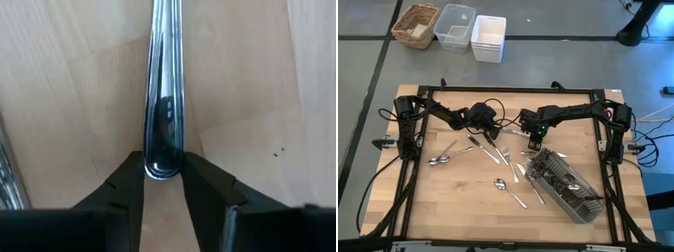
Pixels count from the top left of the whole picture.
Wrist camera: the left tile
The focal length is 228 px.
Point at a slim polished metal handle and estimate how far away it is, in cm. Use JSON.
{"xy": [162, 98], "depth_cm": 8.7}
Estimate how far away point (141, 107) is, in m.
0.089
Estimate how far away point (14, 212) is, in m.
0.035
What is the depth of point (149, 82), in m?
0.086
